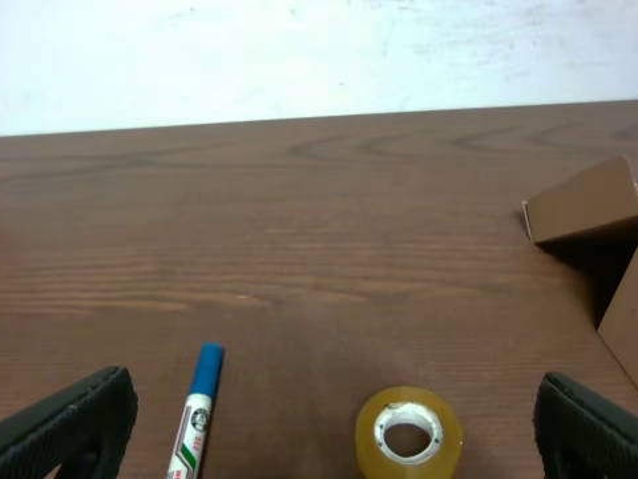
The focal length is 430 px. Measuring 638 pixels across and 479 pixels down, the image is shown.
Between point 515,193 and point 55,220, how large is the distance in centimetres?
46.8

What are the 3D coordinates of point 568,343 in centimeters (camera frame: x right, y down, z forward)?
(16.7, 7.0, 28.2)

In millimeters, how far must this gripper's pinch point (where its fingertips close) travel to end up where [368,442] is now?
148

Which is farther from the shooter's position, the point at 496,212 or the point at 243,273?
the point at 496,212

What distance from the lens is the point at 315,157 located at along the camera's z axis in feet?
1.675

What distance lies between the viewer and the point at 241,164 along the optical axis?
512mm

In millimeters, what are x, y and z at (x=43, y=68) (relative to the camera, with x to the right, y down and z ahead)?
(-359, -223, 568)

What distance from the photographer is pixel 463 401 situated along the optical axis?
0.257 m

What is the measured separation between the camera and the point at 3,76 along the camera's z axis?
576mm

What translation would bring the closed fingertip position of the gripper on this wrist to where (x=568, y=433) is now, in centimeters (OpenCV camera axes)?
(4.6, 0.3, -1.5)

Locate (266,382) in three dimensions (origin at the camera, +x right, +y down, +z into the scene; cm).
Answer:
(-3.4, 9.2, 27.9)

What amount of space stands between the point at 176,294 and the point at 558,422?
312 millimetres

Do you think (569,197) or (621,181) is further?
(569,197)

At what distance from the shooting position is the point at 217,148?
552 millimetres

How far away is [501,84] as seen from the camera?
568mm

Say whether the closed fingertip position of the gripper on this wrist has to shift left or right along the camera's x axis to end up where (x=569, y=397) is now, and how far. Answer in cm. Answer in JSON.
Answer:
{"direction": "right", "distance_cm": 4.6}

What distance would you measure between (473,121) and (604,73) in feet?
0.615

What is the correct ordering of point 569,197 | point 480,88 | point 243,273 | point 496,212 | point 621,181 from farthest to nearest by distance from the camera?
point 480,88 → point 496,212 → point 243,273 → point 569,197 → point 621,181

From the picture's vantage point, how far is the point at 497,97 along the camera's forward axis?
57.8cm

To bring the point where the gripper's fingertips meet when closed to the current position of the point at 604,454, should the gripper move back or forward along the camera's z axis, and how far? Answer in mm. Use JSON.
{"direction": "back", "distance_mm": 25}

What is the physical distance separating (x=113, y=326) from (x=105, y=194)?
0.679 ft

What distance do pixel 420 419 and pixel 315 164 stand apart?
0.329 metres

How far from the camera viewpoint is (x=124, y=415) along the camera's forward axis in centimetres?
9.5

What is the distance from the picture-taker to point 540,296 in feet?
1.042

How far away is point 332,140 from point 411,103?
130 mm

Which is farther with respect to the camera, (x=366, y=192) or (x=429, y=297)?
(x=366, y=192)

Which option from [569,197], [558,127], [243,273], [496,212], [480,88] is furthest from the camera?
[480,88]
